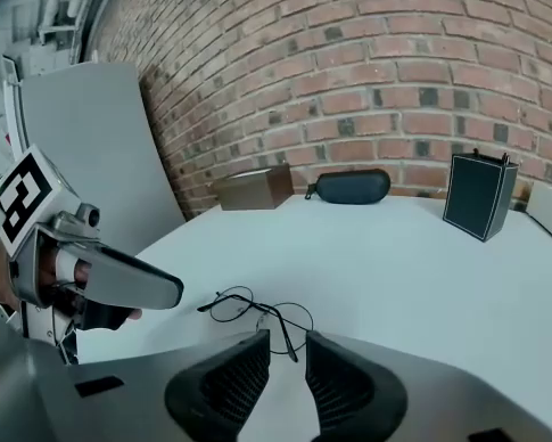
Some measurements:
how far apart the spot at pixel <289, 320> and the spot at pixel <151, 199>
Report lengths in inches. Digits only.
31.1

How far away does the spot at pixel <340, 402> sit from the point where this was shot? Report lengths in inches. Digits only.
2.1

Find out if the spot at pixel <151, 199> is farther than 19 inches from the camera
yes

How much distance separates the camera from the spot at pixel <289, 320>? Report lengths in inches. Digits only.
6.1

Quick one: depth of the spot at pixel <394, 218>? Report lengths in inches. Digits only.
10.9

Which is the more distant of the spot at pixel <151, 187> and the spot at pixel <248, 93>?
spot at pixel <151, 187>

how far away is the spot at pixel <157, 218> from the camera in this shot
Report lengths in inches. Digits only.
27.6

